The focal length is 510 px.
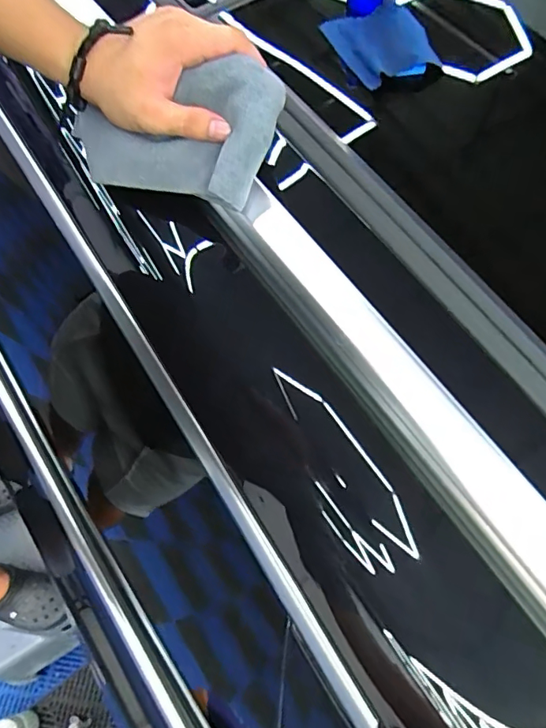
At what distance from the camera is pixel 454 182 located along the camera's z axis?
1.761 m

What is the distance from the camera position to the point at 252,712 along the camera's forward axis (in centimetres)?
65.2

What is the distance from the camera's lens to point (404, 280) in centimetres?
40.7

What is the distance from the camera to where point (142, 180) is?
394mm

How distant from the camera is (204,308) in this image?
455mm

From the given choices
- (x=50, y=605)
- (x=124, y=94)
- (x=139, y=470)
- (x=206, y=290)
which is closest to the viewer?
(x=124, y=94)

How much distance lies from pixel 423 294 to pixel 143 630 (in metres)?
0.531

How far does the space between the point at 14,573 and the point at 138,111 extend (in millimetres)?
1123

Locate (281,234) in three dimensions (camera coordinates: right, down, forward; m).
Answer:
(0.006, -0.095, 0.375)

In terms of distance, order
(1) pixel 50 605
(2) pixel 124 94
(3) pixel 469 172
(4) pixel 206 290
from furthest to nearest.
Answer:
1. (3) pixel 469 172
2. (1) pixel 50 605
3. (4) pixel 206 290
4. (2) pixel 124 94

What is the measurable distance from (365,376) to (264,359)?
0.109 meters

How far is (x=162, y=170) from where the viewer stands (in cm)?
39.1

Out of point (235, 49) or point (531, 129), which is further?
point (531, 129)

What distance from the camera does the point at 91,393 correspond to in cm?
71.7

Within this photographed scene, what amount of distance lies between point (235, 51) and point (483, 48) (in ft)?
3.968

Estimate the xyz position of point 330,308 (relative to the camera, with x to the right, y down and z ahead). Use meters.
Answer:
(0.041, -0.039, 0.356)

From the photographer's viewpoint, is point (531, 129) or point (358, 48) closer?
point (358, 48)

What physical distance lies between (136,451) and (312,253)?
17.09 inches

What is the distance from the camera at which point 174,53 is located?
35.6cm

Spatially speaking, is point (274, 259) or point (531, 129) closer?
point (274, 259)

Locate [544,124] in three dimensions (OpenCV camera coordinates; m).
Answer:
(0.767, -0.676, 1.438)

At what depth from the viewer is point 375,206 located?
0.413 metres

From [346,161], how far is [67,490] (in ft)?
1.905
